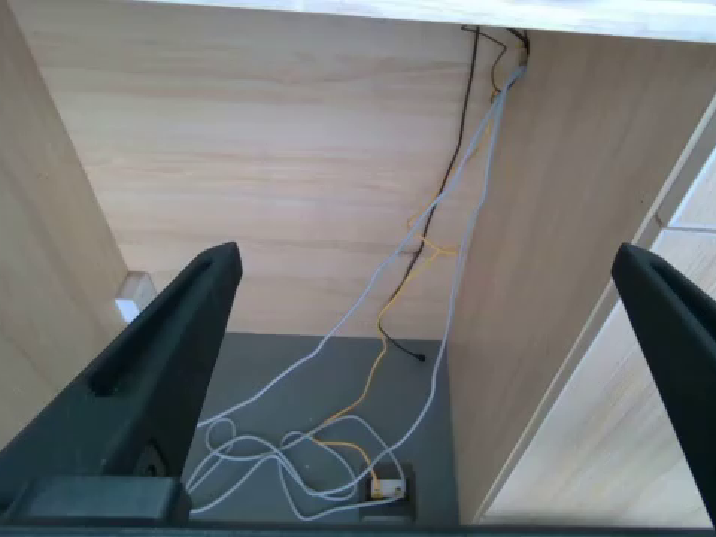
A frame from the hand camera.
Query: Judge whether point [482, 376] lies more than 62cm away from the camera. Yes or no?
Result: yes
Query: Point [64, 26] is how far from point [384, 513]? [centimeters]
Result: 101.2cm
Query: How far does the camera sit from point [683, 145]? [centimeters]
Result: 32.4cm
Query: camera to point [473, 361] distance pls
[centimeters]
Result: 93.7cm
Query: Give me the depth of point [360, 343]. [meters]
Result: 1.246m
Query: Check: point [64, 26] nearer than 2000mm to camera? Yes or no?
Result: yes
